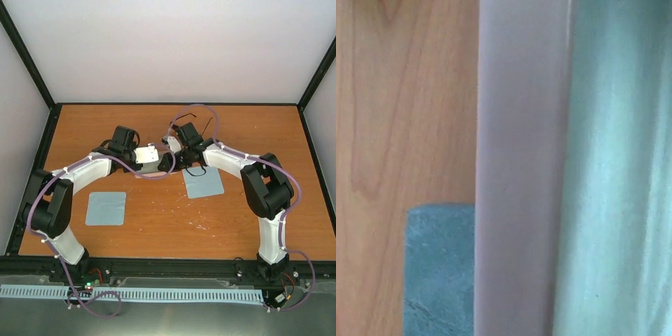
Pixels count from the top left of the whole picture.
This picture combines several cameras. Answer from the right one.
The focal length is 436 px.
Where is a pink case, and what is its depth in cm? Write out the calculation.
Pixel: (524, 175)
Opposite edges: (476, 219), (559, 221)
Apparent span = √((559 − 476)² + (221 − 219)²) = 83 px
True span ≈ 1.2 cm
Depth = focal length × true span ÷ apparent span = 436 × 1.2 ÷ 83 = 6.3 cm
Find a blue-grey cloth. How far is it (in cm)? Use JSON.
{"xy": [438, 310], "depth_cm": 16.7}
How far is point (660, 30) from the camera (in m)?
0.133
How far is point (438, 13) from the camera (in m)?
0.206
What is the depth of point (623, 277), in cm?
14.3
